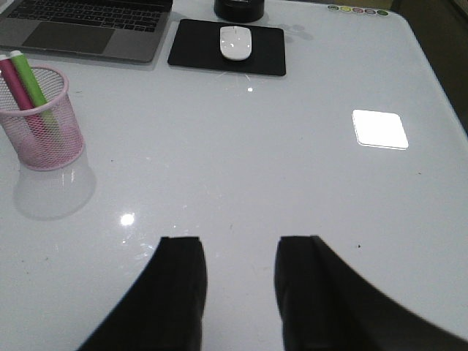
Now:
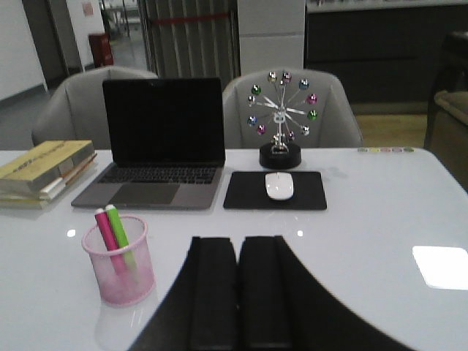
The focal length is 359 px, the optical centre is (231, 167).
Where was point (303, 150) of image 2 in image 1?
[266, 0]
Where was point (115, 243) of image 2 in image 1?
[28, 100]
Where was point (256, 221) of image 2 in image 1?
[205, 84]
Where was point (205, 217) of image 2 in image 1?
[145, 73]
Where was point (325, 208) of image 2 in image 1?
[283, 73]
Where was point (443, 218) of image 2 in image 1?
[403, 93]
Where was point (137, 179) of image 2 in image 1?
[59, 16]
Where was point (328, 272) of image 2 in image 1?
[279, 145]
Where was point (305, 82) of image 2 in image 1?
out of view
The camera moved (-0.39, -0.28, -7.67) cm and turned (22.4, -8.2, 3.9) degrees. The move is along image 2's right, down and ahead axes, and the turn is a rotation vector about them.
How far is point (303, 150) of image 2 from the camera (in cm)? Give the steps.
Same point in image 1: (266, 0)
Lens distortion: small
Corrected for the turn = (266, 0) rotated by (-22.4, 8.2, -3.9) degrees = (308, 146)
Disparity in x = 308 - 303 = 5 px, too small to triangulate
Depth ≈ 95.3 cm
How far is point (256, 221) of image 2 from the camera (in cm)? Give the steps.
Same point in image 1: (205, 84)
Lens distortion: small
Corrected for the turn = (205, 84) rotated by (-22.4, 8.2, -3.9) degrees = (256, 227)
Disparity in y = 227 - 221 = 6 px, too small to triangulate
Depth ≈ 67.8 cm
